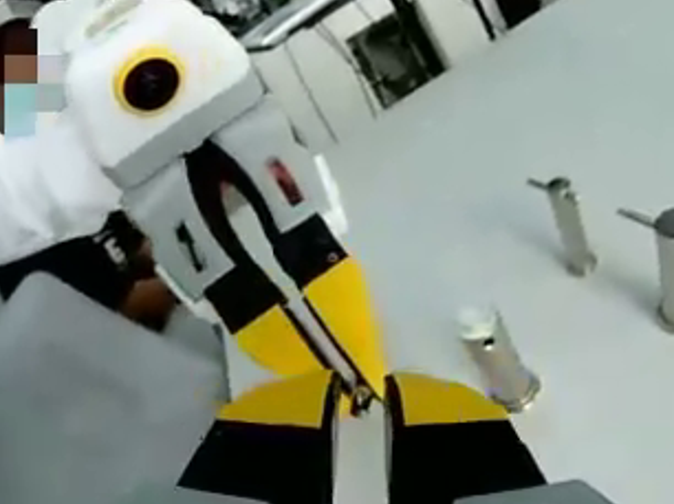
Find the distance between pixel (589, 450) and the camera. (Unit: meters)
approx. 0.172m
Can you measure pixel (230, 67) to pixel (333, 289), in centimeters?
approx. 9.1cm
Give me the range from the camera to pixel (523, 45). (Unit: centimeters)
approx. 53.9cm
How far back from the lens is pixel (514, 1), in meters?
approx. 1.971m
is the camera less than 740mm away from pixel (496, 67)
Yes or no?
yes
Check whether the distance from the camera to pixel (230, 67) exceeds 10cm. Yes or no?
yes
